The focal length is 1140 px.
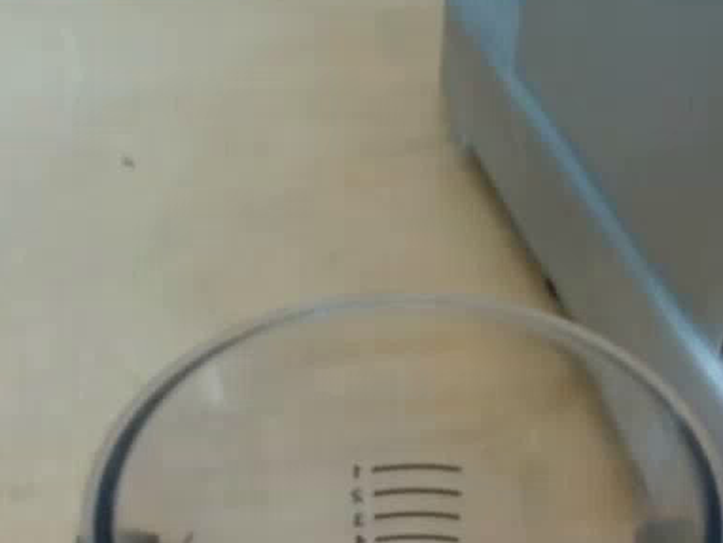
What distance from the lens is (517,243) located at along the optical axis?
0.311 m

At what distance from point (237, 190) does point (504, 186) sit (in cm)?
8.0

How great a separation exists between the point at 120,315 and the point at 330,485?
0.587 feet

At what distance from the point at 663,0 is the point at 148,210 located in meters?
0.165

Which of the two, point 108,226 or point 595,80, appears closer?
point 595,80

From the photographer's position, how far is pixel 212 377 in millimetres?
109

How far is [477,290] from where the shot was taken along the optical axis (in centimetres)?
29.7

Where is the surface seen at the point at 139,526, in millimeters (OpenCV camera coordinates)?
(-20, 23, 103)

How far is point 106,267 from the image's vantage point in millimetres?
305

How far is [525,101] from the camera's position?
0.280 metres

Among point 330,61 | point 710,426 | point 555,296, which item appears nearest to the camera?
point 710,426

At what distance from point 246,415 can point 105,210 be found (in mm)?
223

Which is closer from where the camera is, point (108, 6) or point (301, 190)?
point (301, 190)

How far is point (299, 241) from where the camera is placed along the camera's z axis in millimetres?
314

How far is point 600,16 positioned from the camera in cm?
23.7

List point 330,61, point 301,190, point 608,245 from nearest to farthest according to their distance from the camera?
1. point 608,245
2. point 301,190
3. point 330,61

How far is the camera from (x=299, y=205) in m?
0.328

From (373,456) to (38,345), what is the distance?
7.05 inches

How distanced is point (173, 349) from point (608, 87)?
0.388 ft

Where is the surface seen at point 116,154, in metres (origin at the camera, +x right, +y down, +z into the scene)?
(-0.074, -0.035, 0.350)

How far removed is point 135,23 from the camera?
41.8 cm

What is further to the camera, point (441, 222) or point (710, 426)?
point (441, 222)

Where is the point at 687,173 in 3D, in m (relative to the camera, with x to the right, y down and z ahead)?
(0.058, -0.017, 0.208)
